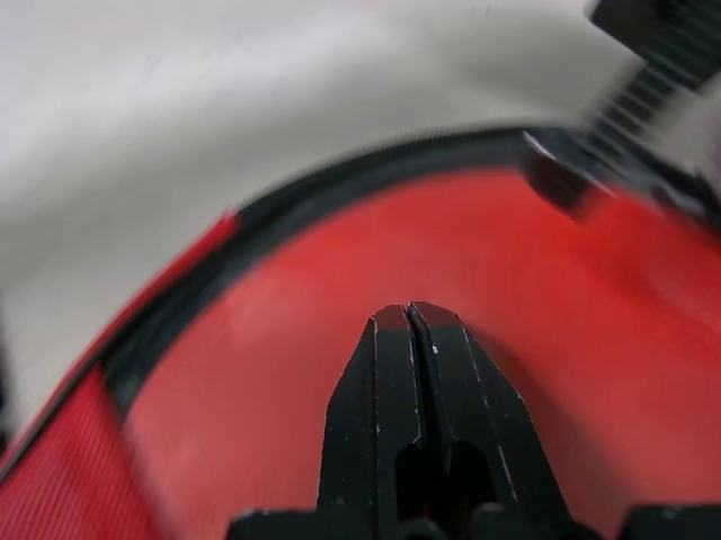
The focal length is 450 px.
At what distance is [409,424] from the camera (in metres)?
0.06

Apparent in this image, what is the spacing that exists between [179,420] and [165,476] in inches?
0.47

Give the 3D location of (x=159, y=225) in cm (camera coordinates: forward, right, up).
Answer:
(15.0, -6.6, 1.5)

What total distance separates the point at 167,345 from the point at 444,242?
7.4 cm

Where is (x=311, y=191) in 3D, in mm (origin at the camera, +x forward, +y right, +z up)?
(129, -12, 23)

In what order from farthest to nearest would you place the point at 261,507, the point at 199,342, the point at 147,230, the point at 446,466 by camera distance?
1. the point at 147,230
2. the point at 199,342
3. the point at 261,507
4. the point at 446,466

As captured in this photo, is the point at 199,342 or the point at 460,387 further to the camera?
the point at 199,342

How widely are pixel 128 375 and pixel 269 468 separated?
0.04 metres

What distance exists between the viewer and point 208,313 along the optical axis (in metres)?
0.11

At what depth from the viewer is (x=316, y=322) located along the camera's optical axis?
0.355ft

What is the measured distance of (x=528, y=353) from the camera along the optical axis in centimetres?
9.8

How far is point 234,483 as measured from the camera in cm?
9.0

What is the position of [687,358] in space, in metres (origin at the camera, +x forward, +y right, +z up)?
(0.094, 0.071, -0.019)

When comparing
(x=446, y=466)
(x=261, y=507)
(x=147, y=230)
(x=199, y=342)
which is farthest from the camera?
(x=147, y=230)

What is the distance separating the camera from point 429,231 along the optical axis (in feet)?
0.39

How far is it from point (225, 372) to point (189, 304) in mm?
21

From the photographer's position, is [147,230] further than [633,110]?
Yes

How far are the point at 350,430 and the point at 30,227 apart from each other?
0.491 feet

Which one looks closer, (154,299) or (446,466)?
(446,466)

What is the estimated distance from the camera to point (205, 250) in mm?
123

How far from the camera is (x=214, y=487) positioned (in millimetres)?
90

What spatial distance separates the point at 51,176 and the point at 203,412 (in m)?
0.13

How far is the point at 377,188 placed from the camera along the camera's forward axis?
0.13 m
